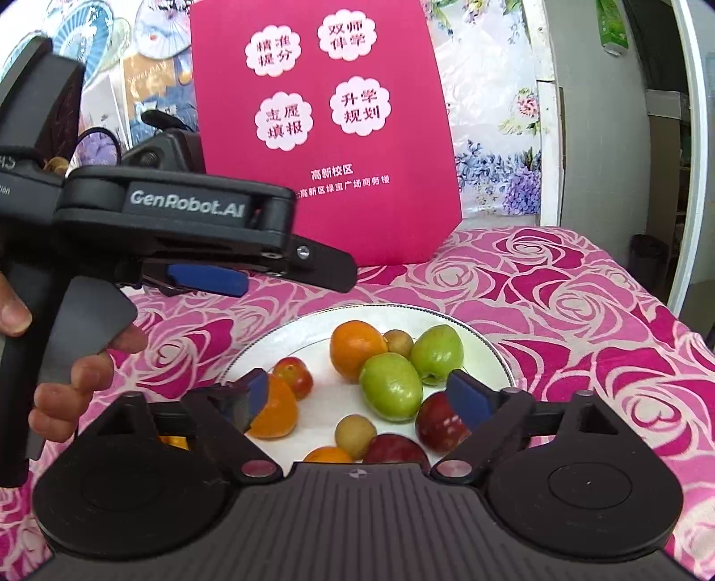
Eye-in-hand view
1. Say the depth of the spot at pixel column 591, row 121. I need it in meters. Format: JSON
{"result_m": 1.179}
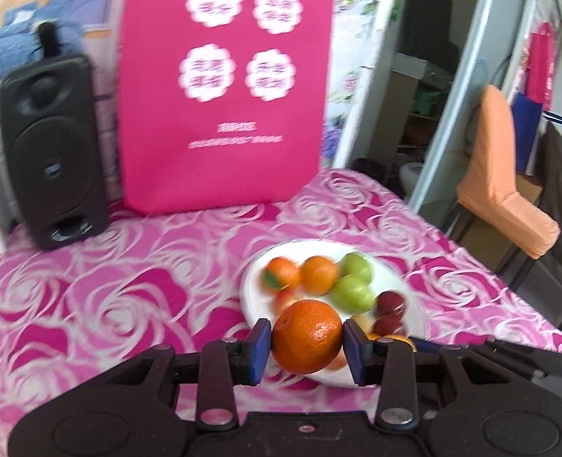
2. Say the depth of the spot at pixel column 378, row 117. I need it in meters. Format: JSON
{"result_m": 2.081}
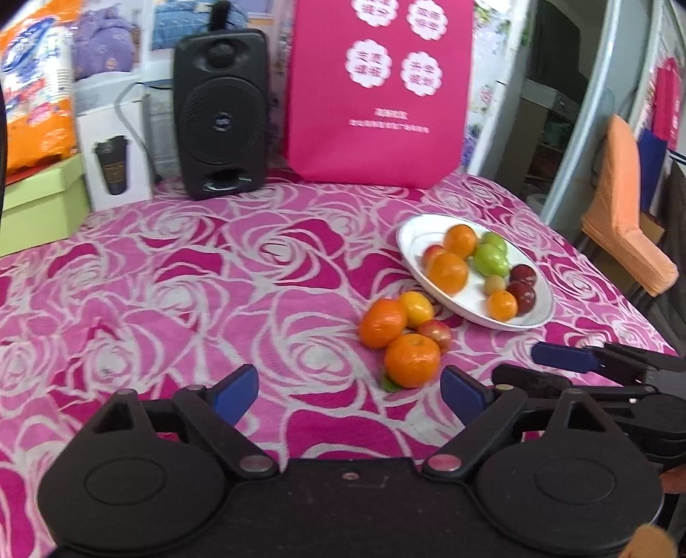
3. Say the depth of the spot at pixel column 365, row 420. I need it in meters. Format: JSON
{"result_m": 0.204}
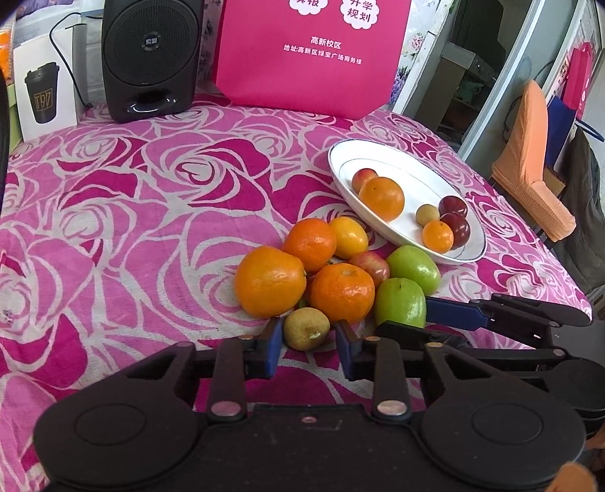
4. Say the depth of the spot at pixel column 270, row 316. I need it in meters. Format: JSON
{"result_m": 0.155}
